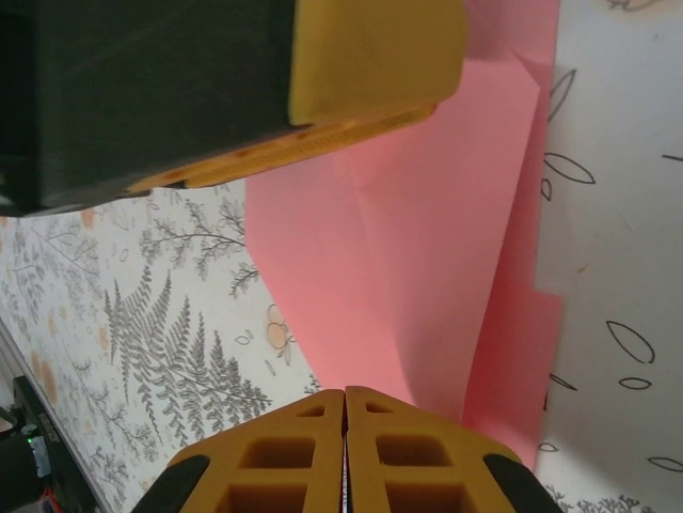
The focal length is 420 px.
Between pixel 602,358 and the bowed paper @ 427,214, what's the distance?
Approx. 4.9 cm.
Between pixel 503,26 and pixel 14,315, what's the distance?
Approx. 52.8 cm.
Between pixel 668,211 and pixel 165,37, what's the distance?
Approx. 8.5 cm.
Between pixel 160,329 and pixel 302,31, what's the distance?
Approx. 19.6 cm.
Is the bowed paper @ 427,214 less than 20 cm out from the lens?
Yes.
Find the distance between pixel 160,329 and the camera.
Approx. 21.4 cm.
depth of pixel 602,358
Approx. 8.4 cm.
